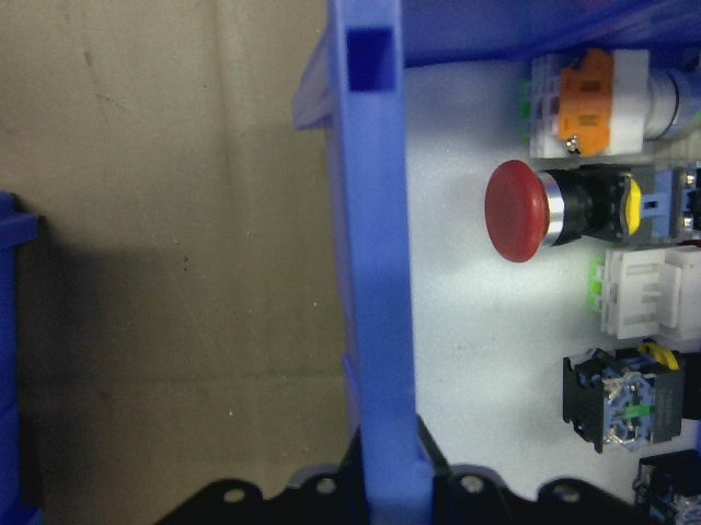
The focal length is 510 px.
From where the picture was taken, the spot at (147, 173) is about 28cm away.
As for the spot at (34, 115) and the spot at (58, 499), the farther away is the spot at (58, 499).
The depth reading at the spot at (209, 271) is 29cm.
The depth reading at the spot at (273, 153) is 28cm.
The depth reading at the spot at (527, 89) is 25cm.
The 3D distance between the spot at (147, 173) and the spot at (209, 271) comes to 6cm.
